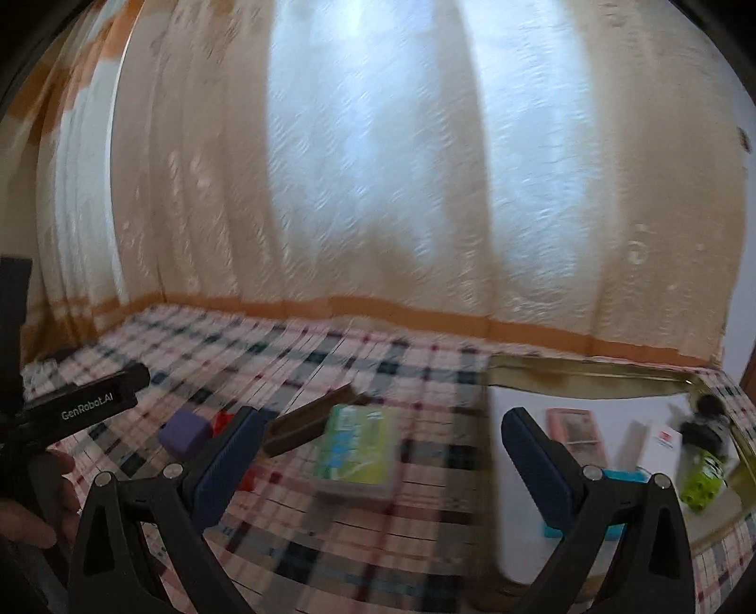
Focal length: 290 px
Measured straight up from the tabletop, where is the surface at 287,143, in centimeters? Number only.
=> 24.7
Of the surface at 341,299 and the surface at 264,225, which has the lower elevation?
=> surface at 341,299
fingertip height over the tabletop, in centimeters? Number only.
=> 8.6
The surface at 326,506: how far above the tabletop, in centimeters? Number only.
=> 0.0
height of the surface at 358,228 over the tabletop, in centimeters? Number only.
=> 13.1
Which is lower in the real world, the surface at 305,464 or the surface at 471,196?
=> surface at 305,464
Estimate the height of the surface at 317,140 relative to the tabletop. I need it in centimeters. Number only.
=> 25.0
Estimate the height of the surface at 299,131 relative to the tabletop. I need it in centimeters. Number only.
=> 26.2
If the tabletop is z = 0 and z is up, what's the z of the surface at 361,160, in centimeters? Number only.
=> 22.2
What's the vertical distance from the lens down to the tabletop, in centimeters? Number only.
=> 17.5
